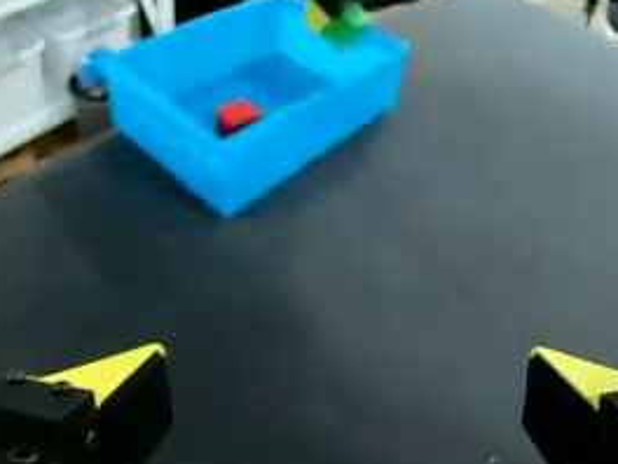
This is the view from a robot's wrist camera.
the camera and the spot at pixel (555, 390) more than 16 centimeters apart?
no

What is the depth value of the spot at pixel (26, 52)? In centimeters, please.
119.1 centimeters

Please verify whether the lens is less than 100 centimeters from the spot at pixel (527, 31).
yes

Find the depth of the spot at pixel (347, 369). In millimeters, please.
285 millimeters

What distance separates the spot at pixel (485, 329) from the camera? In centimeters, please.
31.0 centimeters

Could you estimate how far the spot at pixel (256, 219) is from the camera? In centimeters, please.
36.3 centimeters

